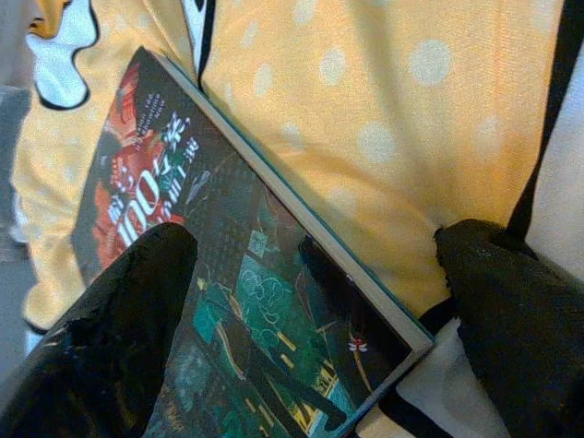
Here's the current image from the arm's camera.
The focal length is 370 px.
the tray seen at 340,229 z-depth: Not in view.
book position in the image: 202,276
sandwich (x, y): No sandwich in this image.
